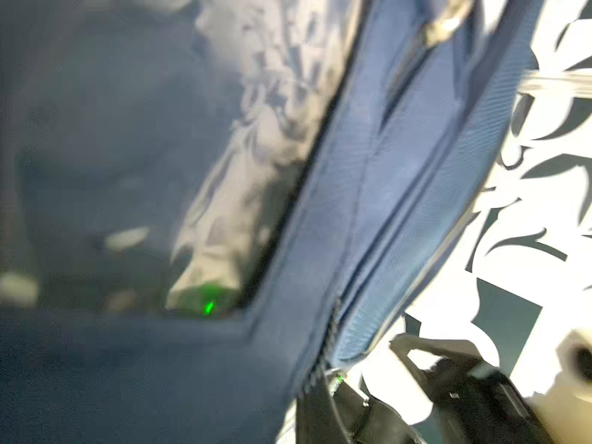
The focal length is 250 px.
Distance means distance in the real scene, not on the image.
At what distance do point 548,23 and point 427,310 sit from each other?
0.65m

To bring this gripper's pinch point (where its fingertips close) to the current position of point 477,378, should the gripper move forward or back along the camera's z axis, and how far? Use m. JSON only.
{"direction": "forward", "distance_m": 0.135}

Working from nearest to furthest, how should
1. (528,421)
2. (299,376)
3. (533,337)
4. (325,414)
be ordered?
(325,414)
(299,376)
(528,421)
(533,337)

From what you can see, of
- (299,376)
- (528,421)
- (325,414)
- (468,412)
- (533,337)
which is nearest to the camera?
(325,414)

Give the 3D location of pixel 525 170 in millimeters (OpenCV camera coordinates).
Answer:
(568, -121, 646)

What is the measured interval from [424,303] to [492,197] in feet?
1.03

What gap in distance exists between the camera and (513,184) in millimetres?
654

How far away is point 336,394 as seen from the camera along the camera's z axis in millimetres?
466

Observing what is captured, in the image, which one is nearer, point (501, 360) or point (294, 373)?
point (294, 373)

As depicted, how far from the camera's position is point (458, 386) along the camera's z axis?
234 millimetres

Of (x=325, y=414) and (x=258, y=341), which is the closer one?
(x=325, y=414)

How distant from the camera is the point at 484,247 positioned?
0.67m

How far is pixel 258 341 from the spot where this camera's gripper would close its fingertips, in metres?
0.04

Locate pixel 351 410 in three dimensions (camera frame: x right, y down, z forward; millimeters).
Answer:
(95, 307, 449)

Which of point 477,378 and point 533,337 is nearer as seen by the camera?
point 477,378

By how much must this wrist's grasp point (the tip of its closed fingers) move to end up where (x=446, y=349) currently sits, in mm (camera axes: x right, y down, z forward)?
(135, 56, 131)

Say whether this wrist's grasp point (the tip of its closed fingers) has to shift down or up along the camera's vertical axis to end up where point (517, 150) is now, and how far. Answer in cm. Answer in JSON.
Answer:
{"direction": "up", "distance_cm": 21.8}

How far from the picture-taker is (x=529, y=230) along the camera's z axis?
2.064 feet

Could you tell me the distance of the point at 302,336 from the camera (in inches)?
5.60

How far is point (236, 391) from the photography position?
0.428ft

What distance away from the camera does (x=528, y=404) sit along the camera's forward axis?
191mm

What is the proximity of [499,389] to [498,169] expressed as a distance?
2.079ft

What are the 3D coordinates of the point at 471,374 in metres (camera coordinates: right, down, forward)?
(0.153, 0.126, 0.232)

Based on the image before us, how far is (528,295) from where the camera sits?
2.022ft

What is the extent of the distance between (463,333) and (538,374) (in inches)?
5.65

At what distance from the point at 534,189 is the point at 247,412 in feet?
2.72

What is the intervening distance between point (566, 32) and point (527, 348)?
2.087 ft
